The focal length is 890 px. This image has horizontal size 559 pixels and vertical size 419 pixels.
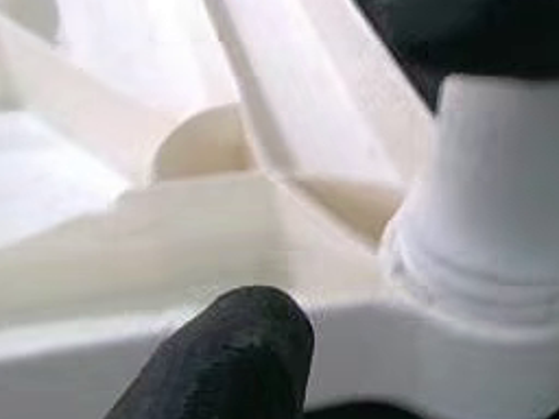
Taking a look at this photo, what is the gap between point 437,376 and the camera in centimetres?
19.3

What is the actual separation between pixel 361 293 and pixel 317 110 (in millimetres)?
117

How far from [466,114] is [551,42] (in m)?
0.04

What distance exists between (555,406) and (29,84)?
0.633 ft

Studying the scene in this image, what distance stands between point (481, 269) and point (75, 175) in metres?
0.14

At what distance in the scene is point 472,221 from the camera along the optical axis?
0.18m

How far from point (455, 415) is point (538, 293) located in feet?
0.12

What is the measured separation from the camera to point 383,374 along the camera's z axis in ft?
0.64

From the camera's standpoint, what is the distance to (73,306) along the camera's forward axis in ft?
0.63

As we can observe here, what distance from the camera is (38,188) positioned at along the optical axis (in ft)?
0.89

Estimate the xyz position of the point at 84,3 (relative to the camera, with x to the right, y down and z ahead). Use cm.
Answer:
(-7.4, -8.0, 36.3)

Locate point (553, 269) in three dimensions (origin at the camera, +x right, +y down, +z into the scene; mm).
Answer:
(57, 13, 179)

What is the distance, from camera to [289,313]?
9.6 cm

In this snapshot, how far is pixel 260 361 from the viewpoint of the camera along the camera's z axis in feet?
0.28

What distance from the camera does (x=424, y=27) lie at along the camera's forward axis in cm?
13.3

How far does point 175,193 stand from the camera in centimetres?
19.2

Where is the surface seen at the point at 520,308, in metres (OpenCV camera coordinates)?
(0.051, 0.021, 0.181)
